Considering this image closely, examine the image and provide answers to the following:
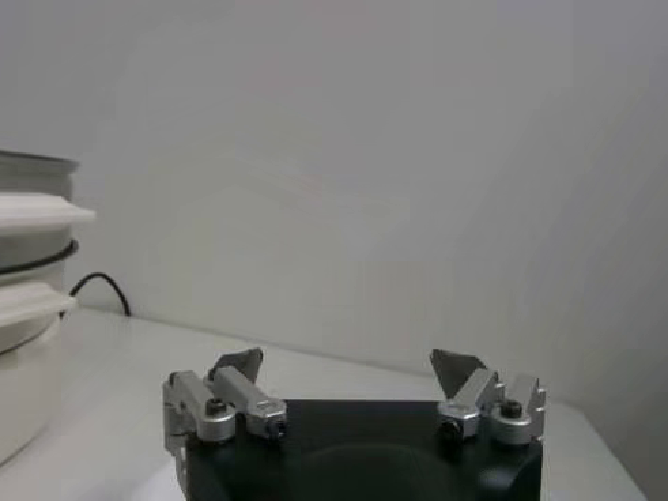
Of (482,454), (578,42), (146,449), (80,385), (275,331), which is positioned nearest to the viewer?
(482,454)

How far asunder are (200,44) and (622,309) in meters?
0.614

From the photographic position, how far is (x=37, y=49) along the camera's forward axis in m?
0.630

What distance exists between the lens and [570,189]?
0.514m

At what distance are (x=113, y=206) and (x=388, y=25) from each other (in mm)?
441

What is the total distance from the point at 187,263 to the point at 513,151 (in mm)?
444

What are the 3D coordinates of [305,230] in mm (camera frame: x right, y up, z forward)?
(-37, 25, 576)

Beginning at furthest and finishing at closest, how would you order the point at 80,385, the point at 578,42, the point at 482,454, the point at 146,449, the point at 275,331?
1. the point at 275,331
2. the point at 578,42
3. the point at 80,385
4. the point at 146,449
5. the point at 482,454

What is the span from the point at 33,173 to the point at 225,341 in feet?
1.177

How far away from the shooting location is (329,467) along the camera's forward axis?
12.8 cm

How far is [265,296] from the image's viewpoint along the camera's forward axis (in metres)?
0.601

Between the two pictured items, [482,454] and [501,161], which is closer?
[482,454]

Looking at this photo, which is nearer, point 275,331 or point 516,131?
point 516,131

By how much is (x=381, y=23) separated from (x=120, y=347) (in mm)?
500

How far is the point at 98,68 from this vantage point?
0.611m

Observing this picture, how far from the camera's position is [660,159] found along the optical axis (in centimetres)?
49.4

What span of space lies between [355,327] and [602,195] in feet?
1.084

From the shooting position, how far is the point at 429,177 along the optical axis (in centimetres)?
53.8

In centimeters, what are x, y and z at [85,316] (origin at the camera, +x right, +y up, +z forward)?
(-35.5, -9.4, 62.5)

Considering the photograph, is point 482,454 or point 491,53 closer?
point 482,454

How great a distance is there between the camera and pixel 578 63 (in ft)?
1.614

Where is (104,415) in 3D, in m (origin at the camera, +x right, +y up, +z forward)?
(-0.211, -0.151, 0.401)

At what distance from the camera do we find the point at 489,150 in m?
0.522
